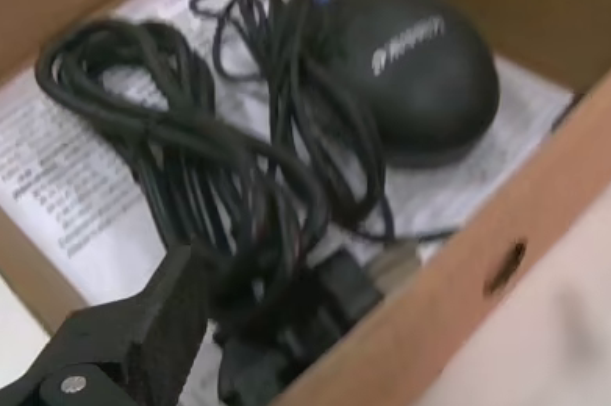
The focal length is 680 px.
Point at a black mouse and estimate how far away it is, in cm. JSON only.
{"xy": [408, 55], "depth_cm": 22.0}
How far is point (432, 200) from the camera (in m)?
0.233
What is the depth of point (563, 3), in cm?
22.8
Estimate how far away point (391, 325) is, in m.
0.156
